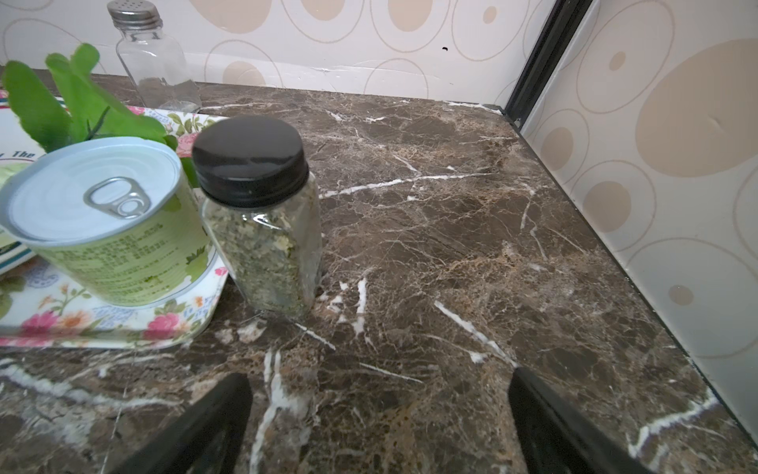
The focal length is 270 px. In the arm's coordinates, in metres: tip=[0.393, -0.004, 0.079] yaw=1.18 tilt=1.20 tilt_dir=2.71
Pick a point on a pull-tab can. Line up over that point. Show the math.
Pull-tab can: pixel (101, 206)
Spot straight below the gripper: (365, 422)
Offset right in the picture ≈ -0.137 m
Offset up in the picture ≈ 0.068 m
Picture right, in the arm's axes = (cos(yaw), sin(yaw)) = (cos(1.18), sin(1.18)) = (0.381, 0.925)
Picture up, in the arm's axes = (-sin(yaw), cos(yaw)) = (-0.925, 0.381)
Move = offset right · picture right + offset up · picture up = -0.137 · (0.381, 0.925) + 0.068 · (-0.925, 0.381) = (-0.115, -0.101) m
Target = tip + move = (0.393, -0.004) + (-0.115, -0.101) = (0.278, -0.105) m
Distance to move = √((-0.115)² + (-0.101)²) = 0.153 m
Lined up already (within 0.02 m)? 0.153 ≥ 0.02, so no
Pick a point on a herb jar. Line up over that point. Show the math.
Herb jar: pixel (259, 209)
Spot straight below the gripper: (365, 422)
Offset right in the picture ≈ -0.052 m
Offset up in the picture ≈ 0.049 m
Picture right, in the arm's axes = (cos(yaw), sin(yaw)) = (cos(1.18), sin(1.18)) = (0.381, 0.925)
Picture up, in the arm's axes = (-sin(yaw), cos(yaw)) = (-0.925, 0.381)
Move = offset right · picture right + offset up · picture up = -0.052 · (0.381, 0.925) + 0.049 · (-0.925, 0.381) = (-0.065, -0.029) m
Target = tip + move = (0.393, -0.004) + (-0.065, -0.029) = (0.328, -0.033) m
Distance to move = √((-0.065)² + (-0.029)²) = 0.071 m
Lined up already (within 0.02 m)? 0.071 ≥ 0.02, so no
